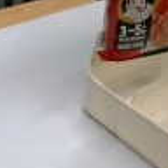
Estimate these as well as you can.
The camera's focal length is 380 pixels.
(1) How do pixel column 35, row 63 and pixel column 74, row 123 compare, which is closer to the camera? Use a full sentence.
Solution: In this photo, of pixel column 35, row 63 and pixel column 74, row 123, the one closer to the camera is pixel column 74, row 123.
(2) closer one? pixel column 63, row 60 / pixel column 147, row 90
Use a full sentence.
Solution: Of pixel column 63, row 60 and pixel column 147, row 90, the one in front from the camera's view is pixel column 147, row 90.
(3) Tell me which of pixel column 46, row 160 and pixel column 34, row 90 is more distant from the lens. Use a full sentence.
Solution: Between pixel column 46, row 160 and pixel column 34, row 90, the more distant from the lens is pixel column 34, row 90.
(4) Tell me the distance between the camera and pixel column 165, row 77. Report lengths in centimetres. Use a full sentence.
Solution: The distance between the camera and pixel column 165, row 77 comes out to 48.2 cm.
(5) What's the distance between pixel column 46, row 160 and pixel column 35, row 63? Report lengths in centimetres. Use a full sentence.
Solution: The segment joining pixel column 46, row 160 and pixel column 35, row 63 has a length of 16.3 cm.
